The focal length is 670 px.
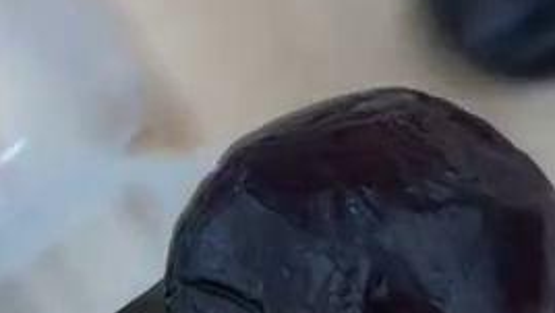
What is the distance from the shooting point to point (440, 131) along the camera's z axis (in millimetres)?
85

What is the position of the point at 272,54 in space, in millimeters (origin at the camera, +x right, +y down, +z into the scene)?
(-1, -34, 231)

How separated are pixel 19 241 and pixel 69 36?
3.35 inches

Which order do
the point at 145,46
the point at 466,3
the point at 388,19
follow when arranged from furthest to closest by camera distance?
the point at 145,46, the point at 388,19, the point at 466,3

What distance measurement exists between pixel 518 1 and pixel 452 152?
8.9 centimetres

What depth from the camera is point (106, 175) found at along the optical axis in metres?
0.256

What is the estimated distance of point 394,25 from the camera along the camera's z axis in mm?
218

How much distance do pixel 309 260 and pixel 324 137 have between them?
0.053ft

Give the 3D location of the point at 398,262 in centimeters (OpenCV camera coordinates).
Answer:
(1.4, 1.2, 7.5)

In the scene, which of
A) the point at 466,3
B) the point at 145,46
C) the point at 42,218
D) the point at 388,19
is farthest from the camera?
the point at 42,218

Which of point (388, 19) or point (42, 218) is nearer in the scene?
point (388, 19)

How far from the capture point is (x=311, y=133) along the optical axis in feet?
0.280

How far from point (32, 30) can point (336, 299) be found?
214mm

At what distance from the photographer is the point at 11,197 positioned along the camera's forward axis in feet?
0.886

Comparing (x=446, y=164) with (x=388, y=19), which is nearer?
(x=446, y=164)

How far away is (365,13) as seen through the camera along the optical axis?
220 mm

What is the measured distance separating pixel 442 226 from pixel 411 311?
0.010 m

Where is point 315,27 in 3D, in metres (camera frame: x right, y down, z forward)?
(0.013, -0.042, 0.225)

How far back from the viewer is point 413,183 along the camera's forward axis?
0.078 m

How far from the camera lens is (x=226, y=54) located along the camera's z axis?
0.772ft

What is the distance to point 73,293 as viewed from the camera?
269mm
